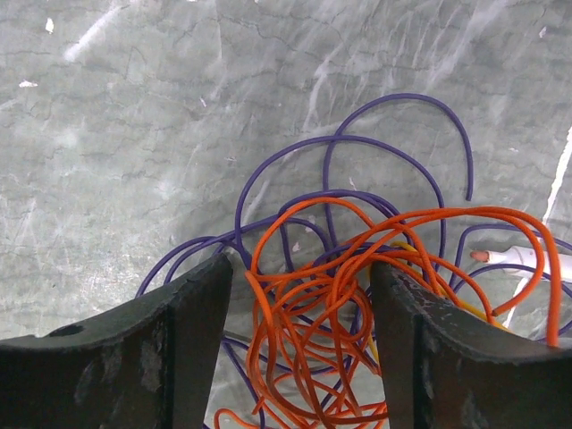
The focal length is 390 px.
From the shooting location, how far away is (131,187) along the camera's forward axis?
14.6 centimetres

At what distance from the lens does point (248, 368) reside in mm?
149

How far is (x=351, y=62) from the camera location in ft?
0.455

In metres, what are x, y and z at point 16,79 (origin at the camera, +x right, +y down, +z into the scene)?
(-0.090, -0.045, 0.135)

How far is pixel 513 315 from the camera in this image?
0.170 meters

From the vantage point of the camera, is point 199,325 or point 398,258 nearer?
point 199,325

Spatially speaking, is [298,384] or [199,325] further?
[298,384]

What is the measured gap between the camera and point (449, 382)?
0.060m

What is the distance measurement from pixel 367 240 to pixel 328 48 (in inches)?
2.90

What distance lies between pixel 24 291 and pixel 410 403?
146 millimetres

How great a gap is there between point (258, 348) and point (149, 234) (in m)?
0.060

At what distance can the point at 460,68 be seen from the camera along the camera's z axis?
0.141 m

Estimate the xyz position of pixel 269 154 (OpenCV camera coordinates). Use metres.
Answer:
(-0.006, -0.023, 0.145)

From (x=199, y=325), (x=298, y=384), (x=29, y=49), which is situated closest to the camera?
(x=199, y=325)

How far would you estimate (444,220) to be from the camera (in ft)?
0.508

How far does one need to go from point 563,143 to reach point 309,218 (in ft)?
0.360

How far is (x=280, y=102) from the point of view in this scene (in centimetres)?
14.1
